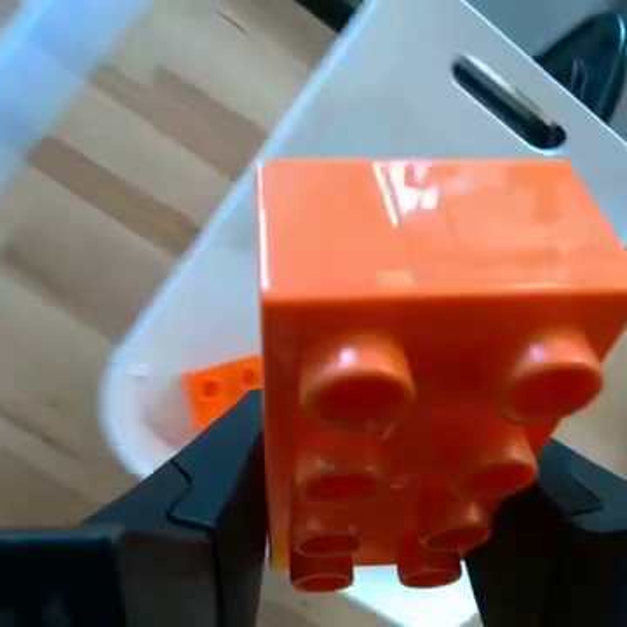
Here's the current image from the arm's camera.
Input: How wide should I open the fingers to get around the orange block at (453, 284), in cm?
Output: 3.2 centimetres
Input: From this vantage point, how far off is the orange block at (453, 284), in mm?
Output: 51 millimetres
